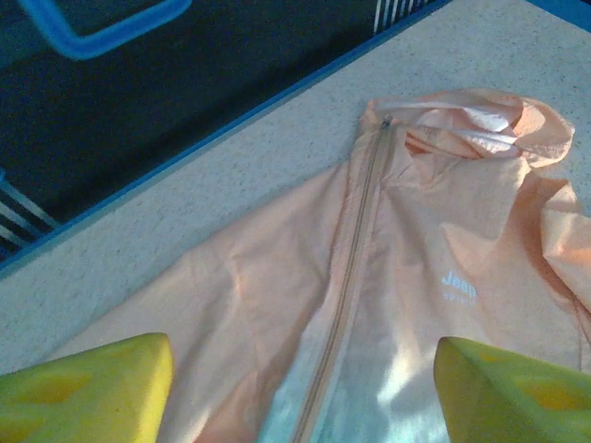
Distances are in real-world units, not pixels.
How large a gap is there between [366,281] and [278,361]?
10.5cm

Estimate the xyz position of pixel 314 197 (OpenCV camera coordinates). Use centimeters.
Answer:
(2.0, -2.6, 38.4)

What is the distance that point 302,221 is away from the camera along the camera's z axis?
14.46 inches

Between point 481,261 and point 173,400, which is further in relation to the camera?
point 481,261

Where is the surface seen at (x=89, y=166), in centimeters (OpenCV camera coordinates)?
(-22.0, -5.9, 38.8)

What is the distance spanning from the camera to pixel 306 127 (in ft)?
1.479

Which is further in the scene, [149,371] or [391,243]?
[391,243]

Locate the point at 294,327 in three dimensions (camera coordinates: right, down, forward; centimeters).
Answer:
(-0.1, 9.3, 32.0)

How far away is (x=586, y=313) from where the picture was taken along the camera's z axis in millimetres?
326

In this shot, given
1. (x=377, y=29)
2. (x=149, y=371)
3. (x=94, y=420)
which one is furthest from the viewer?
(x=377, y=29)

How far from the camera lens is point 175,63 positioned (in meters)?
0.371

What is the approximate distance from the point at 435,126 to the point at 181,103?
0.288m

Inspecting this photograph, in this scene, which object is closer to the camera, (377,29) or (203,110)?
(203,110)

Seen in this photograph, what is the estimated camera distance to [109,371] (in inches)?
2.82

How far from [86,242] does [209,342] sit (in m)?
0.182

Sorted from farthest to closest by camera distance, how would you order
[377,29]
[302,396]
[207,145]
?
[377,29], [207,145], [302,396]

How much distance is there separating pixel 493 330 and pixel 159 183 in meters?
0.374

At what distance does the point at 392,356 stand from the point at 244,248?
0.528ft

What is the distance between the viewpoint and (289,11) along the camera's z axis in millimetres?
417

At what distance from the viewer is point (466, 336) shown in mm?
307

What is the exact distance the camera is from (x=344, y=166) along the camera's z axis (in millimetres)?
401

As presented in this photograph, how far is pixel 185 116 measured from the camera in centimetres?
42.7

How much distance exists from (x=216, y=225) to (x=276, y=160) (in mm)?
105
